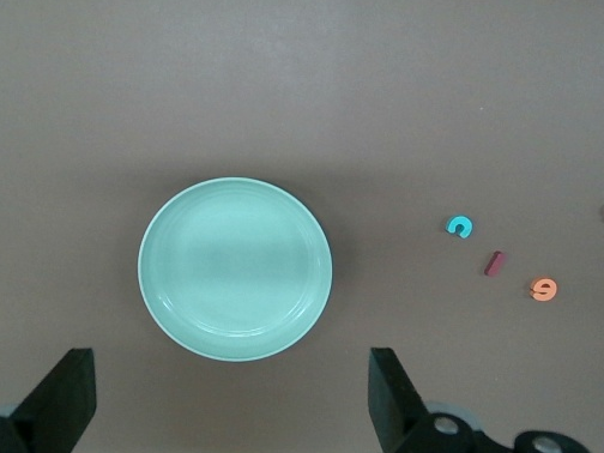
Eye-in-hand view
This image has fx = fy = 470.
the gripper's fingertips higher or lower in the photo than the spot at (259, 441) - higher
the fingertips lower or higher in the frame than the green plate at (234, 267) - lower
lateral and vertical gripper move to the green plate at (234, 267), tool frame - left by 20 millimeters, then down by 57 millimeters
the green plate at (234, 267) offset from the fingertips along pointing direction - 326 millimeters
